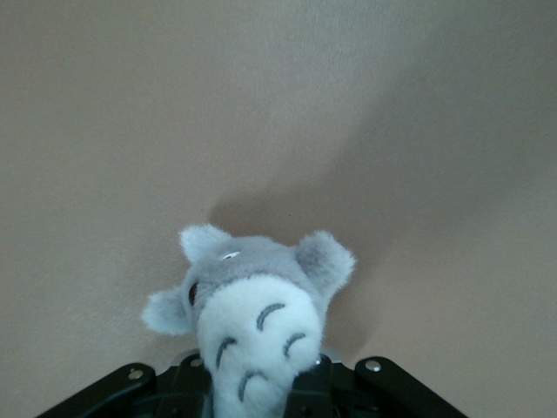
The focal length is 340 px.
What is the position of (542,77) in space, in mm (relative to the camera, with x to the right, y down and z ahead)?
(142, -72, 181)

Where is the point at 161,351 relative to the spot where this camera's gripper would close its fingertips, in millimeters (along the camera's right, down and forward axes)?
(-58, 22, 31)

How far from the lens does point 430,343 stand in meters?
0.199

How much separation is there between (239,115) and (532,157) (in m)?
0.164

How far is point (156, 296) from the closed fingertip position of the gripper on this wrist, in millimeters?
51

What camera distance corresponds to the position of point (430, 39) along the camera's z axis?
0.178m

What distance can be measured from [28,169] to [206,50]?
0.385 feet

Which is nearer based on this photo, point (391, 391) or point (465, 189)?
point (391, 391)

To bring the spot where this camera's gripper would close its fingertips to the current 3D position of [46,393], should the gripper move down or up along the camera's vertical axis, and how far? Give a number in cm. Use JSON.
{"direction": "down", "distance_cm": 4.8}

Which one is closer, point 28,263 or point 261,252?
point 261,252

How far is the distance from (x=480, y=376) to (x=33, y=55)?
12.31 inches

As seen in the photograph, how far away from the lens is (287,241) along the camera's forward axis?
19.0cm

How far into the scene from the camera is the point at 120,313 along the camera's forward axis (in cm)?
19.3

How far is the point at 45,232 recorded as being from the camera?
0.186m

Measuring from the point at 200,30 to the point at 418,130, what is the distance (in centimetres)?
12.8

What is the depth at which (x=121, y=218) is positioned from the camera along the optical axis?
0.187m

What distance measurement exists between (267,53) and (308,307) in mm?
136

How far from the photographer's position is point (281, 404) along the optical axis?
0.305 ft

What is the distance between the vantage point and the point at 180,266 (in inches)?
7.48

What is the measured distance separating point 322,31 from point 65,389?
0.822ft

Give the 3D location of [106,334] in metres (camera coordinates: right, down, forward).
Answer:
(-0.101, 0.072, 0.194)

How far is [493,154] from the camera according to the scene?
0.609 feet

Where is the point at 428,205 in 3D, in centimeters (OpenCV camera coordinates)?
(8.3, -0.3, 18.9)

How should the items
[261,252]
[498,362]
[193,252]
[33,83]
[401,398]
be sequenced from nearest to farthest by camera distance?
1. [401,398]
2. [261,252]
3. [193,252]
4. [33,83]
5. [498,362]

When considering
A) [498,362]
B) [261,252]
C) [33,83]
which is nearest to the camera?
[261,252]

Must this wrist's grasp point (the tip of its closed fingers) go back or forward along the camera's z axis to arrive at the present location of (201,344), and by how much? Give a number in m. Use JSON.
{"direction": "back", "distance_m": 0.057}

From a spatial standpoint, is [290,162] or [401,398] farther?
[290,162]
